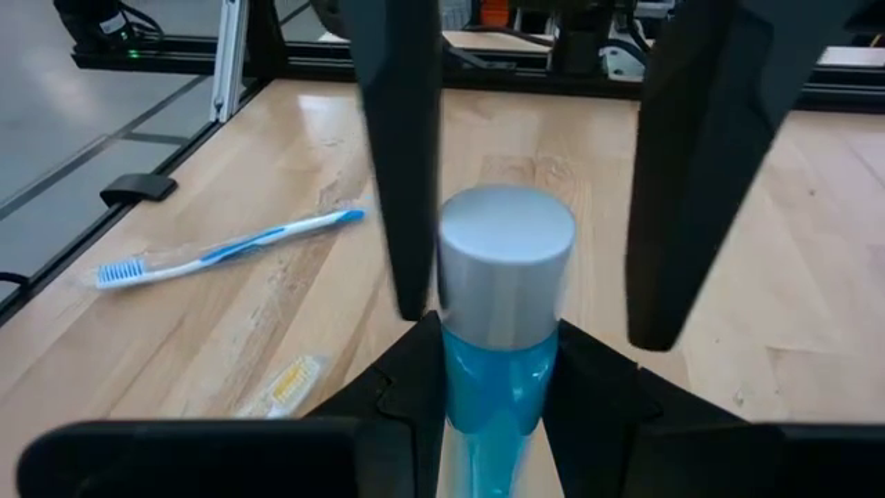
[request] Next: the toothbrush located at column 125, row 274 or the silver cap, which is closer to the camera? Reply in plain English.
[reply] The silver cap is the nearer one.
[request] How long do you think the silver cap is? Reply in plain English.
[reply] Roughly 29 mm.
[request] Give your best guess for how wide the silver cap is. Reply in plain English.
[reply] It's about 21 mm across.
